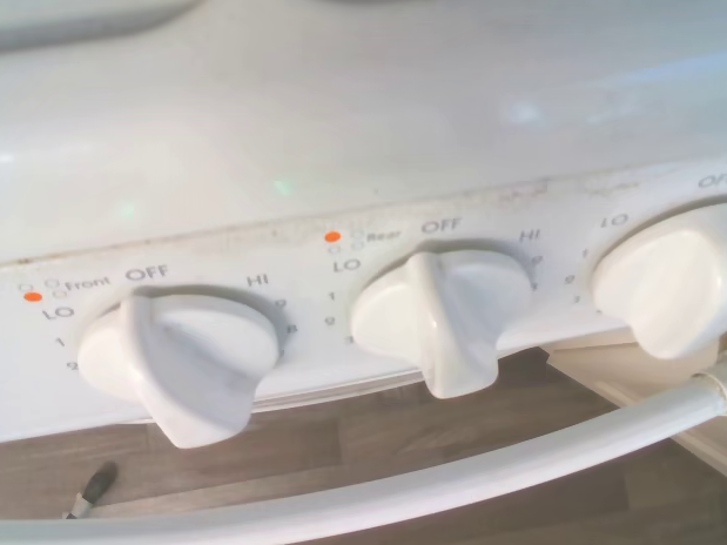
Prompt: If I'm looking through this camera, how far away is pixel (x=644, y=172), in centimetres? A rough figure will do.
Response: 17 cm

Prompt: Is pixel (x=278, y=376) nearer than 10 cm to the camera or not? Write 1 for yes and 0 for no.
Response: 0

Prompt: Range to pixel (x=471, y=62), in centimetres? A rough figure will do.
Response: 14 cm

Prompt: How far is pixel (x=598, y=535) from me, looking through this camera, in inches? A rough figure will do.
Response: 42 in

